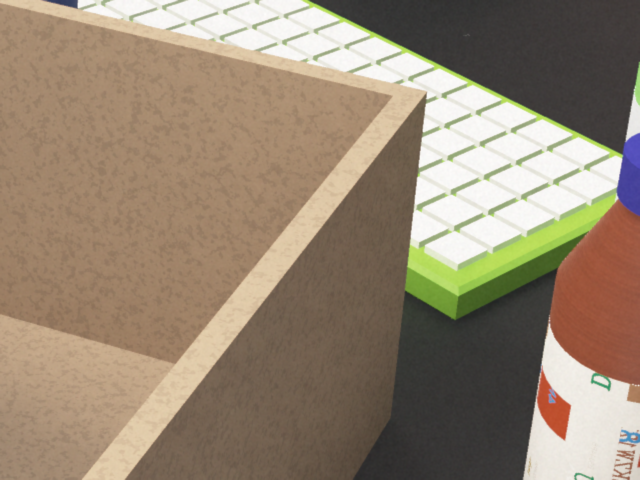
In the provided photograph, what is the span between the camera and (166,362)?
661 millimetres

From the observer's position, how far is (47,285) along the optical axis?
664mm

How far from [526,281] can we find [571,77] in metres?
0.182

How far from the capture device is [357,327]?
0.577m

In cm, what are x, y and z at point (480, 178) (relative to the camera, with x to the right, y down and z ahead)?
(6.2, -2.4, 76.2)

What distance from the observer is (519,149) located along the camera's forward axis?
30.68 inches

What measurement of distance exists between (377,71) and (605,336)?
1.060ft

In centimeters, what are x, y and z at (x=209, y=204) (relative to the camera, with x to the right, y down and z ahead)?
(-3.5, -1.1, 62.5)

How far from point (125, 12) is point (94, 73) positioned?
0.249 meters

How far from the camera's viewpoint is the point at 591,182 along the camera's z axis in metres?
0.760

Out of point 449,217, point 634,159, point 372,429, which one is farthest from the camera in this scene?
point 449,217

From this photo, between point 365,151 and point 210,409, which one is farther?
point 365,151

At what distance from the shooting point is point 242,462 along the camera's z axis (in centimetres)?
49.9

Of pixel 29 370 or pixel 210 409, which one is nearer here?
pixel 210 409

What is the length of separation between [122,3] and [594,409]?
1.307ft

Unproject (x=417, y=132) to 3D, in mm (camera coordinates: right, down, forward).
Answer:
(29, -32, 587)

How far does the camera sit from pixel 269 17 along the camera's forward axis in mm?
868

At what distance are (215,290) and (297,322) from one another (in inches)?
5.03

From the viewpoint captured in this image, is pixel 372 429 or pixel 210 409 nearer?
pixel 210 409

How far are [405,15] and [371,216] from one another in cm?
37.5

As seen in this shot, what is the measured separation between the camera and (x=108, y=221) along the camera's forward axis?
64.2 cm

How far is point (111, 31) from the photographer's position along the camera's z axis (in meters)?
0.607

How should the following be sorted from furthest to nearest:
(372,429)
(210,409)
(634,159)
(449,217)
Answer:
(449,217)
(372,429)
(634,159)
(210,409)
